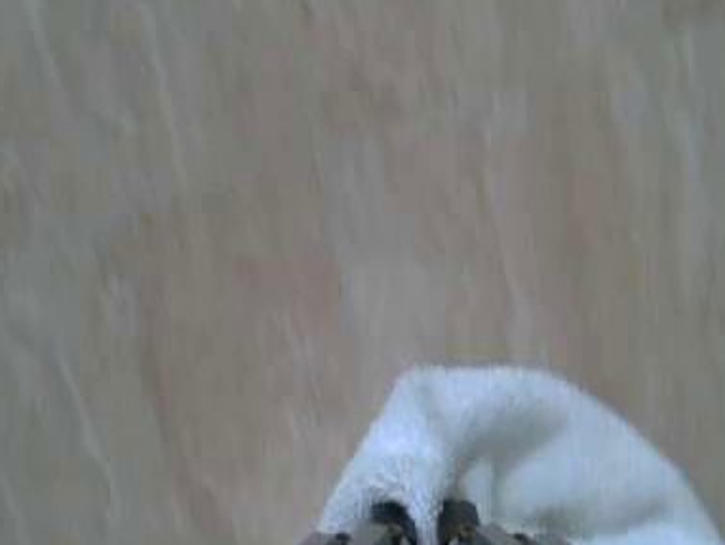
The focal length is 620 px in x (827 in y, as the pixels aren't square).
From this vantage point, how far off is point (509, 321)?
29.2 cm

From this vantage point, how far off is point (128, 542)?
31.7 cm

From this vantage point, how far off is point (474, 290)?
29.0 cm

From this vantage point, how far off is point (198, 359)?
29.9 cm

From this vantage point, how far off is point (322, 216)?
28.6 cm

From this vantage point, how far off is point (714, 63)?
27.2 cm

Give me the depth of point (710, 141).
27.7 cm

